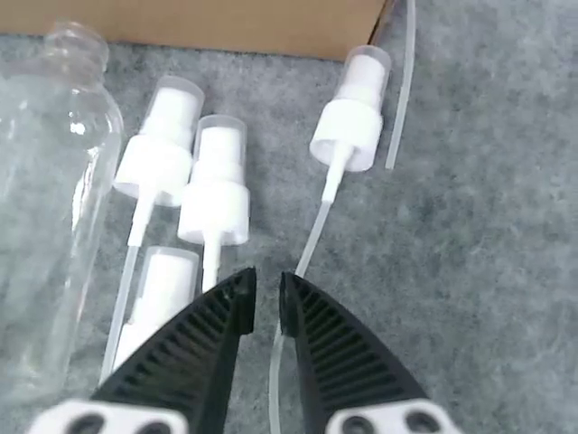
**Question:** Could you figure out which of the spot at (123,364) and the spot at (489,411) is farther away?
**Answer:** The spot at (489,411).

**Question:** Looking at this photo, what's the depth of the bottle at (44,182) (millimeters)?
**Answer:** Around 149 mm.

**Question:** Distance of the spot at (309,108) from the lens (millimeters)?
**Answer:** Around 158 mm.

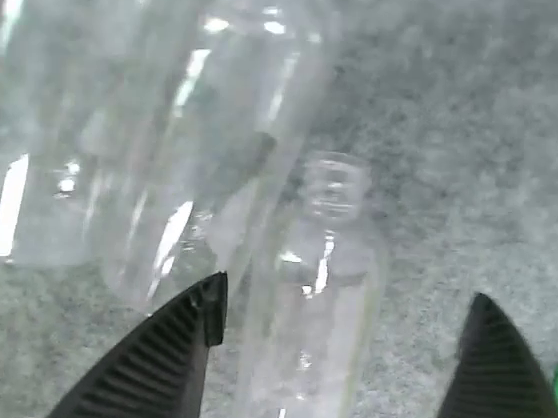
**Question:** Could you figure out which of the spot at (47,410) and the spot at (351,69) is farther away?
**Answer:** The spot at (47,410).

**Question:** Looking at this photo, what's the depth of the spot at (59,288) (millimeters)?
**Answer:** Around 167 mm.

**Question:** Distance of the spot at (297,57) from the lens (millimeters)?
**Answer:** Around 141 mm.

